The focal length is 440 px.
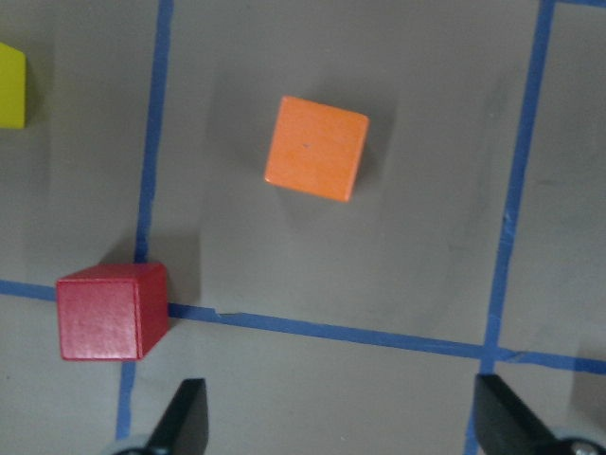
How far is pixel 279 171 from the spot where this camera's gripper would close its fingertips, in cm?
12.5

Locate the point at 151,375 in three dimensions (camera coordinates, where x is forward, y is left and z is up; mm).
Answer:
(309, 108, -104)

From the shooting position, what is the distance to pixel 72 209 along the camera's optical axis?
0.30 metres

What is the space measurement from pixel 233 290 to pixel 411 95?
6.89 inches

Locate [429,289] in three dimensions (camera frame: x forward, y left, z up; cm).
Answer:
(29.8, -8.4, -4.2)

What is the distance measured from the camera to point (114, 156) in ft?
0.96

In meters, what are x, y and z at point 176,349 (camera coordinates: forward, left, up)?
(0.306, 0.089, -0.085)

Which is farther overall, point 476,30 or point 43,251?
point 43,251

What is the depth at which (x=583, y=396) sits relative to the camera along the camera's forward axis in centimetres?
30.3

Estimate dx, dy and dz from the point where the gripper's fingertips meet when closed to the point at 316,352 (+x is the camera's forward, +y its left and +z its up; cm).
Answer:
(14.4, 0.4, -2.8)

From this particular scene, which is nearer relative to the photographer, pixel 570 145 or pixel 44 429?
pixel 570 145

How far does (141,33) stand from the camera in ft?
0.93

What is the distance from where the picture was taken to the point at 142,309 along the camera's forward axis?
0.851ft

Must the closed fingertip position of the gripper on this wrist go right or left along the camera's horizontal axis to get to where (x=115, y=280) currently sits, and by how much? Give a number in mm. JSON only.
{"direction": "left", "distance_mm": 120}

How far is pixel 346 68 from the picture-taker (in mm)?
284

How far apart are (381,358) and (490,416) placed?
176mm

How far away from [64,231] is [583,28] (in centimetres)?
36.6

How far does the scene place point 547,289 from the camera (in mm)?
296

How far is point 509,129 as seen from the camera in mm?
286

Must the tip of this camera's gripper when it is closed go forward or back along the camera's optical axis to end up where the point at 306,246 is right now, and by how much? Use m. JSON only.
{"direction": "forward", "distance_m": 0.137}

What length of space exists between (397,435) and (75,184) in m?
0.28

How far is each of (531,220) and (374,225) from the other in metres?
0.10

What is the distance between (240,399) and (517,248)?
8.50 inches

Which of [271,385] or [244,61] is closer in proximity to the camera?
[244,61]

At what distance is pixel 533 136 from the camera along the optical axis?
28.6 centimetres
